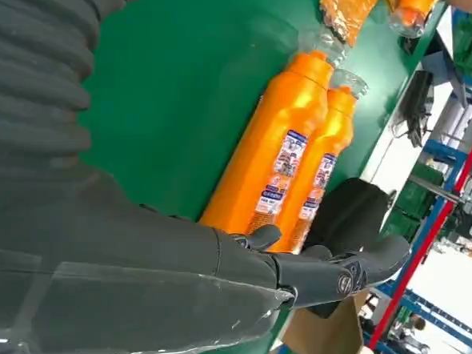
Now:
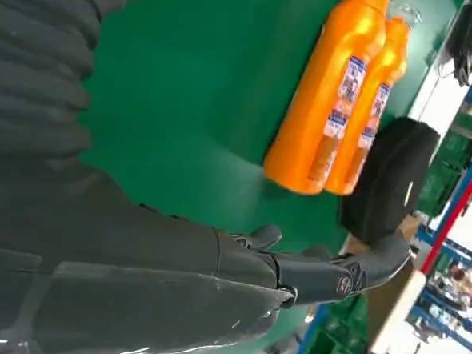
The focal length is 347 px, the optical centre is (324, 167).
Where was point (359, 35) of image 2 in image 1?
[298, 109]
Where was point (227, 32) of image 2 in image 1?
[142, 105]
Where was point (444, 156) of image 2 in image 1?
[403, 206]
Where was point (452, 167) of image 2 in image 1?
[411, 217]
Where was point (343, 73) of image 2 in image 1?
[279, 147]
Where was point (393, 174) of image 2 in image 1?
[341, 240]
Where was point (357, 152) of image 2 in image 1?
[298, 223]
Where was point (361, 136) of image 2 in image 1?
[302, 207]
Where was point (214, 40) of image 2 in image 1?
[123, 114]
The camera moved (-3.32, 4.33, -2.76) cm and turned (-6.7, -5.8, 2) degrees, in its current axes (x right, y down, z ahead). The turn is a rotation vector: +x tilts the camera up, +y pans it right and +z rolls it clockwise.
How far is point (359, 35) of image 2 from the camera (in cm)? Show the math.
Same point in image 1: (298, 109)
Lens distortion: small
With the camera's turn undone = (298, 109) rotated by (6.7, 5.8, -2) degrees = (330, 67)
Parallax in y = 67 - 35 = 32 px
Pixels from centre = 67 - 167 = -100 px
Depth = (focal length * move down - pixels from centre * move ahead) / parallax = (347 * 4.33 - (-100) * (-2.76)) / 32 = (1502.51 - 276) / 32 = 1226.51 / 32 = 38.3 cm
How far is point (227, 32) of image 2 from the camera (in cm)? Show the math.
Same point in image 1: (142, 105)
Lens distortion: small
With the camera's turn undone = (142, 105) rotated by (6.7, 5.8, -2) degrees = (178, 72)
Parallax in x = 178 - 227 = -49 px
Pixels from centre = 178 - 324 = -146 px
Depth = (focal length * move right - pixels from centre * move ahead) / parallax = (347 * (-3.32) - (-146) * (-2.76)) / (-49) = (-1152.04 - 402.96) / (-49) = -1555 / (-49) = 31.7 cm
